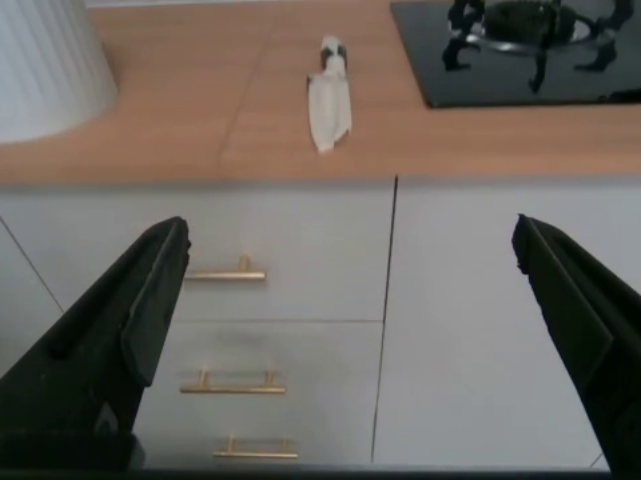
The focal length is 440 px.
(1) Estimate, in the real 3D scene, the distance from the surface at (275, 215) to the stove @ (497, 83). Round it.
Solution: 28cm
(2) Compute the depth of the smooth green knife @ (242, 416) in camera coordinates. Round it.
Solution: not visible
